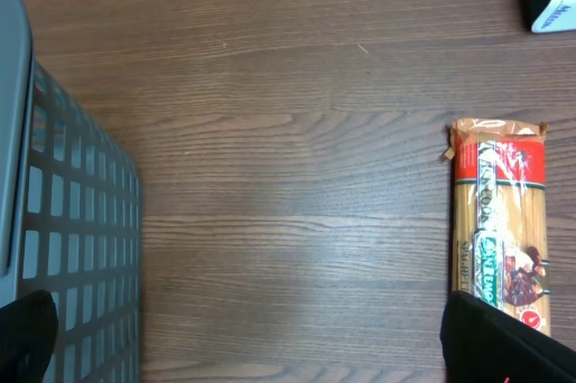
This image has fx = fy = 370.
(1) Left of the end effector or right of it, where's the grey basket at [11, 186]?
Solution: left
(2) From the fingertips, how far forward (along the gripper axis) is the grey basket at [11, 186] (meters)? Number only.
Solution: 0.07
